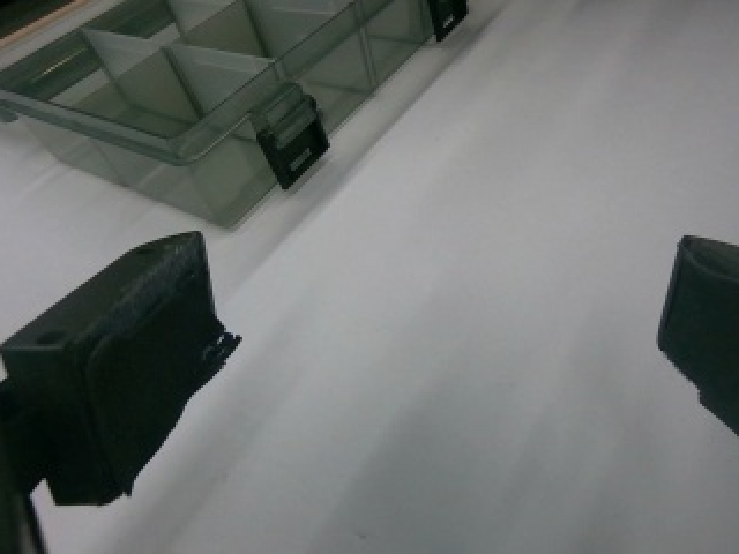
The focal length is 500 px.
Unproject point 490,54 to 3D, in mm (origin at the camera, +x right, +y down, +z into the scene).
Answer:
(59, -107, 237)

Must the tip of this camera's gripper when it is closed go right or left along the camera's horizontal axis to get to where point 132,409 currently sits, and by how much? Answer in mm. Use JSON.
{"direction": "left", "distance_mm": 46}

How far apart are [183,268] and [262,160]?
0.357 feet

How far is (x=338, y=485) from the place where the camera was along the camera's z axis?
0.122 meters

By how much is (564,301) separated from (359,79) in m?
0.135

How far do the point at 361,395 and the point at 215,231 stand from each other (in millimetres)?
94

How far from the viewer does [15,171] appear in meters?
0.256

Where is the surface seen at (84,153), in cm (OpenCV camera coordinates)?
(-12.1, -5.3, 22.0)

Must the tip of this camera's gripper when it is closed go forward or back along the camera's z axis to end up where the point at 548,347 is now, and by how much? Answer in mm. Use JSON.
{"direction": "forward", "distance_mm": 26}

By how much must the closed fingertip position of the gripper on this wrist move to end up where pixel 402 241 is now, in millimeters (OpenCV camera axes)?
(-1, -8, 63)

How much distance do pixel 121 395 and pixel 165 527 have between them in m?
0.071

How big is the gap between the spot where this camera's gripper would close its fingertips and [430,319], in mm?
44

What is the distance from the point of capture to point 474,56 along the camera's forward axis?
0.238 metres

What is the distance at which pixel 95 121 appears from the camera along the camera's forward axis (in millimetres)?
181

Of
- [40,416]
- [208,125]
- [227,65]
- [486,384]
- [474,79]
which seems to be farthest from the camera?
[474,79]

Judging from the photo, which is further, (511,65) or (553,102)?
(511,65)

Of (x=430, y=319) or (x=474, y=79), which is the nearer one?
(x=430, y=319)

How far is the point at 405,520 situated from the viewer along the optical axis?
0.113 meters

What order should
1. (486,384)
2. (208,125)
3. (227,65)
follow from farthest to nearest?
(227,65)
(208,125)
(486,384)

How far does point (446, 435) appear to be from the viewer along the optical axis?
0.124 meters

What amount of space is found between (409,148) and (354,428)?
11.7 cm

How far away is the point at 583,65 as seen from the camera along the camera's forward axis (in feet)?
0.708

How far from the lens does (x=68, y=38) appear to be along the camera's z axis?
9.35 inches

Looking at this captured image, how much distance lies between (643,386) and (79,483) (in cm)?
11.9

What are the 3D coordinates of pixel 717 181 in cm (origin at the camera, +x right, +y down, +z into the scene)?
(11.6, -3.2, 15.9)

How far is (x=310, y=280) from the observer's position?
16.8 cm

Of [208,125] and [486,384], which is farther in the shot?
[208,125]
